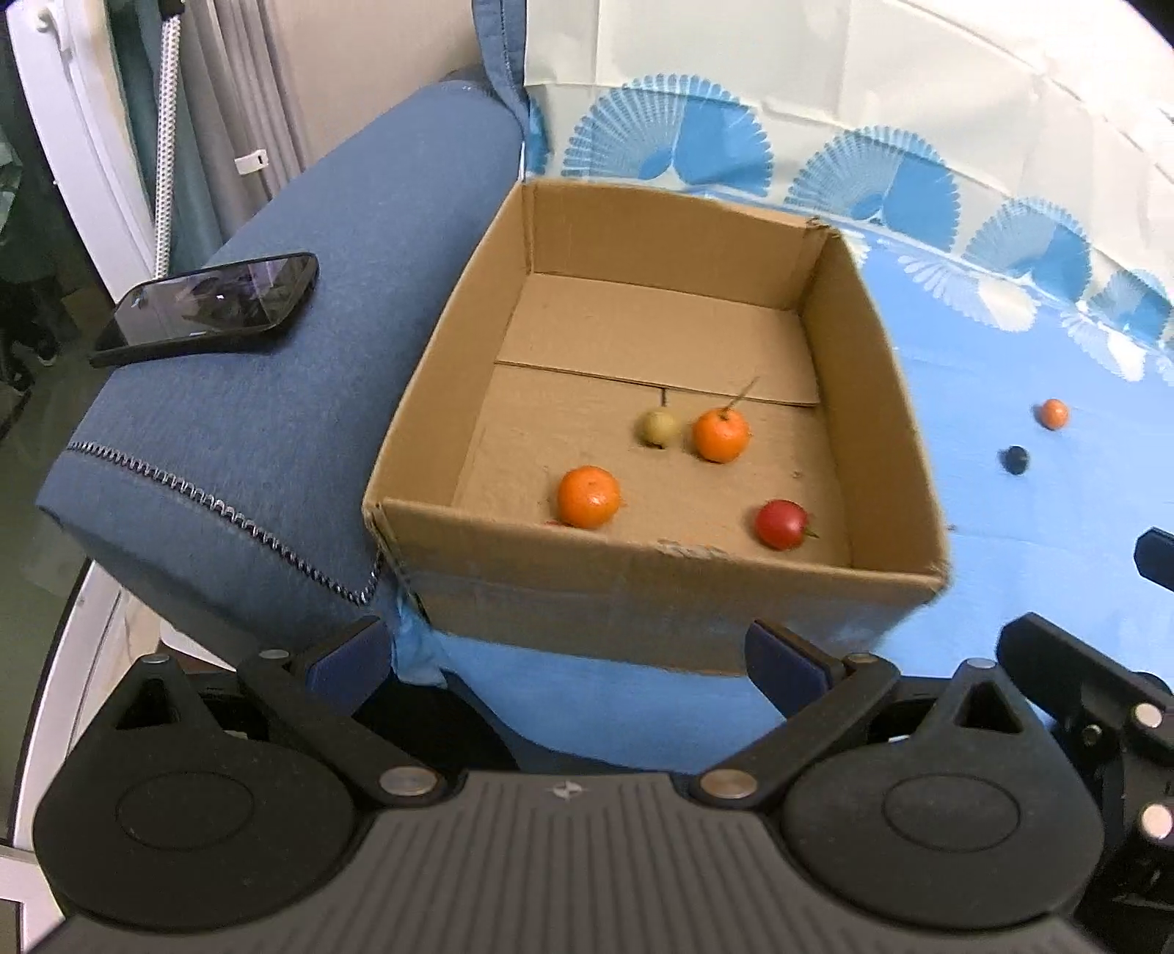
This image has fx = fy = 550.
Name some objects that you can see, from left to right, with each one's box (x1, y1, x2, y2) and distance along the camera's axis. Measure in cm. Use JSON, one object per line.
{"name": "blue sofa", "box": [38, 79, 522, 662], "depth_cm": 21.7}
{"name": "black smartphone", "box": [90, 252, 318, 367], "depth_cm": 25.3}
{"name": "cardboard box", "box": [363, 180, 948, 672], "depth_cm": 35.6}
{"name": "orange fruit", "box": [557, 466, 621, 529], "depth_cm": 31.7}
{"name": "green olive", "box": [638, 408, 681, 449], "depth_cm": 37.3}
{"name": "orange fruit", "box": [693, 407, 751, 464], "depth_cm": 35.3}
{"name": "red tomato", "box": [754, 500, 809, 550], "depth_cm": 31.6}
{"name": "blueberry", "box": [1000, 445, 1029, 476], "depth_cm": 39.3}

